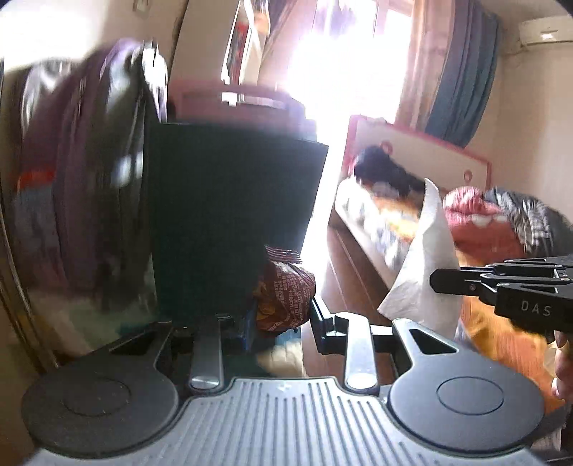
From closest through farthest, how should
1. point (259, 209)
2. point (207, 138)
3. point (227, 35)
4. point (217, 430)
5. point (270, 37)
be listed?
point (217, 430), point (207, 138), point (259, 209), point (227, 35), point (270, 37)

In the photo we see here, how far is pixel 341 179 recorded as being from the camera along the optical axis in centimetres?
199.4

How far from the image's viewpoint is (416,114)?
1.885 meters

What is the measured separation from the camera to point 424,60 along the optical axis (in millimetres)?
1655

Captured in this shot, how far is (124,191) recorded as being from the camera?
0.368 meters

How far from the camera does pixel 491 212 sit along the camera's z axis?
81.5 cm

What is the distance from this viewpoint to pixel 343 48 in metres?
1.822

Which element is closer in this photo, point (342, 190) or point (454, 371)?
point (454, 371)

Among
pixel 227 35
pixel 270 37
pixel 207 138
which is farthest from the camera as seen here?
pixel 270 37

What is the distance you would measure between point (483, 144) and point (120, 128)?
2787 millimetres

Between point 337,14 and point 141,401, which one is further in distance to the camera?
point 337,14

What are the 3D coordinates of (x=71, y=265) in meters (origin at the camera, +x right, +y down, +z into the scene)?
(-0.311, 0.039, 0.302)

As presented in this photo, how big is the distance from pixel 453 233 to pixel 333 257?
800 mm

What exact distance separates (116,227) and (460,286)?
16.64 inches

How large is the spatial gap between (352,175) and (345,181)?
12.0 centimetres

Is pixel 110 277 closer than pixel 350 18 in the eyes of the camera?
Yes

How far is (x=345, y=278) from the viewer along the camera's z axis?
142.2 cm

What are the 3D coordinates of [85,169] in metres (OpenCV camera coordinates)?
(-0.258, -0.092, 0.271)

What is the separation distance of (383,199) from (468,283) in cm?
142.0

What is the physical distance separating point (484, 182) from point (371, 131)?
50.68 inches

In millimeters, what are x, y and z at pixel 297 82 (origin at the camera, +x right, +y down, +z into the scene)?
(120, -1266, 1904)

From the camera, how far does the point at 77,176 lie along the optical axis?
266mm

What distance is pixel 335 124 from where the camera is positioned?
201.5 cm
